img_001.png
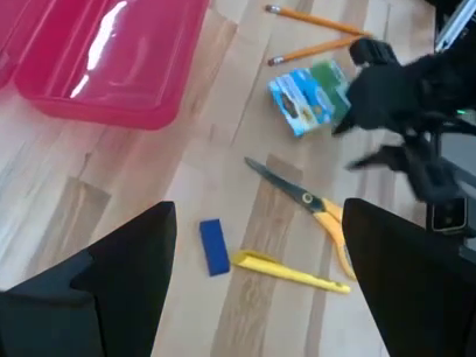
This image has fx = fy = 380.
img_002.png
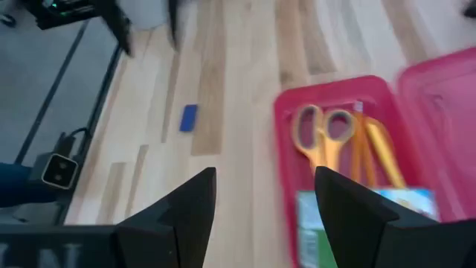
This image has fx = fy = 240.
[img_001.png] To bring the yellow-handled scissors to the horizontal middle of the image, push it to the left.
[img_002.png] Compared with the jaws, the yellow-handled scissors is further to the right in the image.
